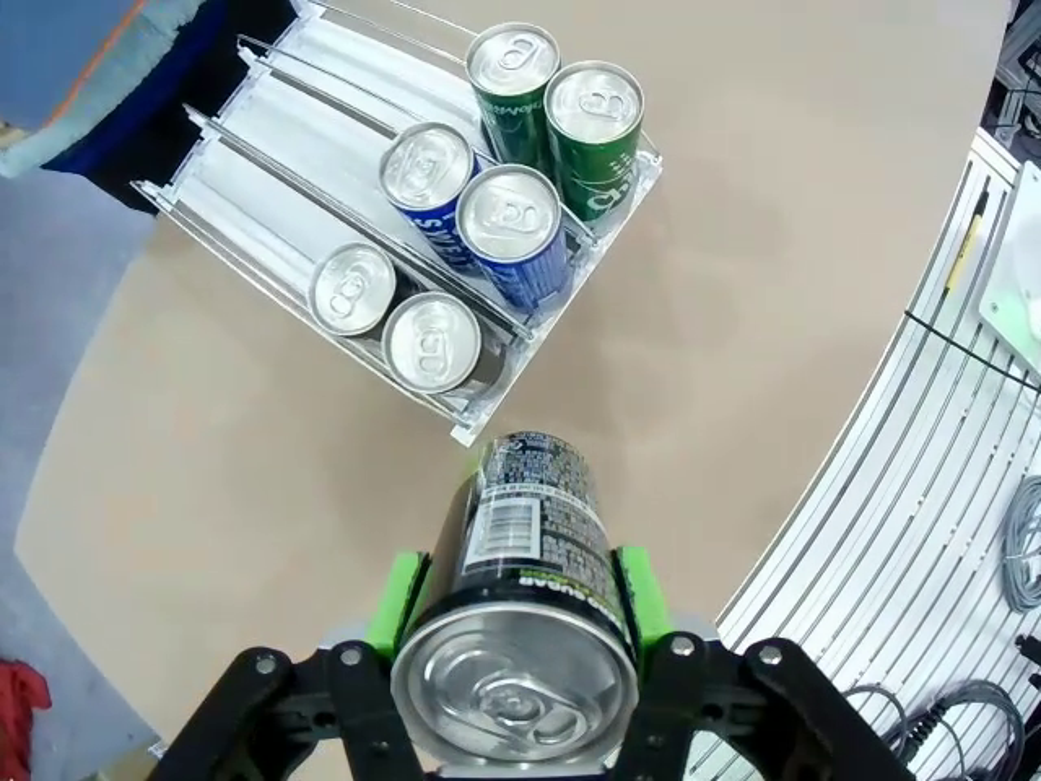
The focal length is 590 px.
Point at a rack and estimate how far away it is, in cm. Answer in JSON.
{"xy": [277, 187], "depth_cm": 44.2}
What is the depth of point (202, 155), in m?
0.45
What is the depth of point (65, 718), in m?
1.38
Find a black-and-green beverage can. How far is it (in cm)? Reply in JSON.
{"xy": [594, 98], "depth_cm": 27.7}
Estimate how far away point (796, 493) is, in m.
0.39
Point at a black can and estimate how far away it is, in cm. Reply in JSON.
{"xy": [514, 667], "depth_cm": 10.2}
